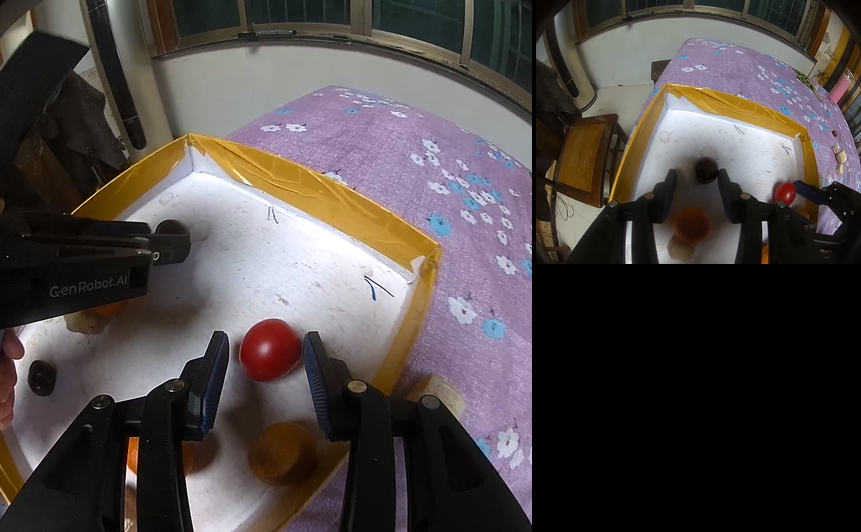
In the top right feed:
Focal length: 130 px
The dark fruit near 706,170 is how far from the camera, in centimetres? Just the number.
11.6

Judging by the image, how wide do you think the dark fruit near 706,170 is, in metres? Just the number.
0.023

